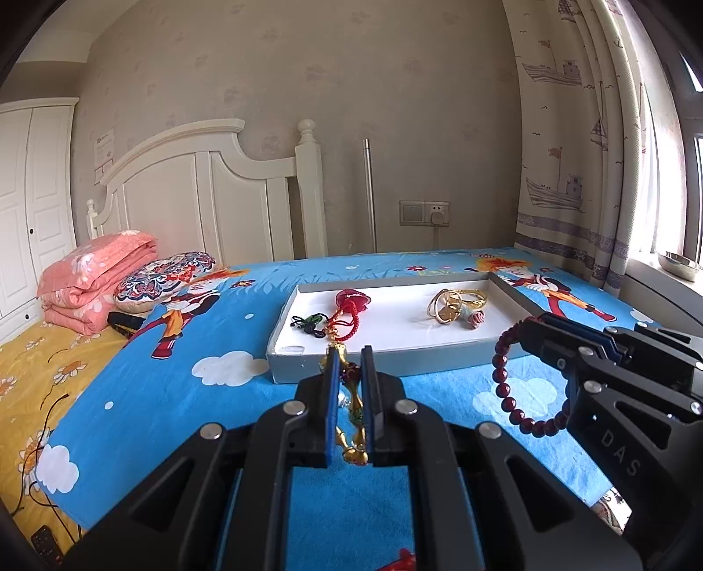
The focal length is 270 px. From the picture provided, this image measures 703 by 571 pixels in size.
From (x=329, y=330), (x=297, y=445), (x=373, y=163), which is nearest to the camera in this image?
(x=297, y=445)

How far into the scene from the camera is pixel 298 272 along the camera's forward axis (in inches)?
20.65

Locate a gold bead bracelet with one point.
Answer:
(353, 413)

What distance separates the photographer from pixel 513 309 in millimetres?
312

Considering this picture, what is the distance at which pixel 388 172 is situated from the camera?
2.863ft

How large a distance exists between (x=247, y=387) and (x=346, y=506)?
0.146 metres

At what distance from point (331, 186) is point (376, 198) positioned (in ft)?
0.541

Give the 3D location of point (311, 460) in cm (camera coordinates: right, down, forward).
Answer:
(-1.1, 5.0, 6.7)

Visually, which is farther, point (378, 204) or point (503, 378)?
point (378, 204)

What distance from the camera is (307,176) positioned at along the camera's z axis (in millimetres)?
848

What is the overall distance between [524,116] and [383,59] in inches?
21.14

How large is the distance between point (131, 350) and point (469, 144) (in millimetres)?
1068

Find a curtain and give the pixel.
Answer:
(584, 132)

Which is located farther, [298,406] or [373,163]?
[373,163]

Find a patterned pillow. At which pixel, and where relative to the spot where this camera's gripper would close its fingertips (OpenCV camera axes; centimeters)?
(165,275), offset (-53.3, -7.6, 51.8)

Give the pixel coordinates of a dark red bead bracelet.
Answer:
(522, 395)

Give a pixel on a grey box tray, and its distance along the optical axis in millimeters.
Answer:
(425, 362), 225 millimeters

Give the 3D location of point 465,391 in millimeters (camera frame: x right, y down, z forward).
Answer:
(98, 87, 205)

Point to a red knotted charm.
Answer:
(349,303)

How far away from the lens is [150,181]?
0.939 m

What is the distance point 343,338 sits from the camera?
0.281 metres

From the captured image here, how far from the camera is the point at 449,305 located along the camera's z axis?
31.7 centimetres

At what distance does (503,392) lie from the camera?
0.162 meters
